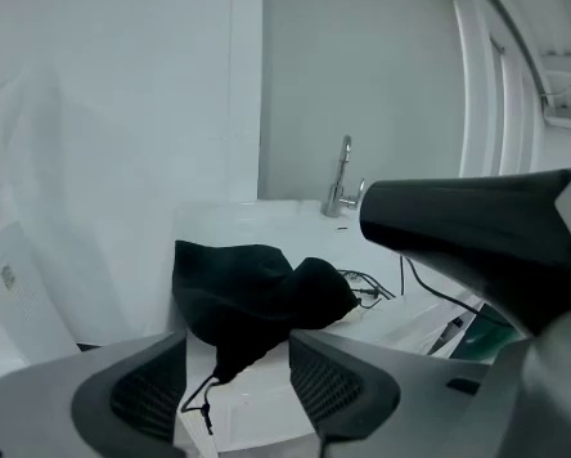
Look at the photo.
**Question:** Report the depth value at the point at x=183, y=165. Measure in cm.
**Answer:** 50.4 centimeters from the camera.

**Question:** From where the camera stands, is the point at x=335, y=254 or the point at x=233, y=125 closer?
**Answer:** It looks like the point at x=233, y=125 is nearer.

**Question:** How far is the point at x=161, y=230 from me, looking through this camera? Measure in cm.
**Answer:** 54.4 centimeters.

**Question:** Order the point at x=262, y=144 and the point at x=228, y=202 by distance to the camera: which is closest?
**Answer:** The point at x=228, y=202 is closer.

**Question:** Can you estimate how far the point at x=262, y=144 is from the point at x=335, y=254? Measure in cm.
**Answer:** Just about 47.8 centimeters.

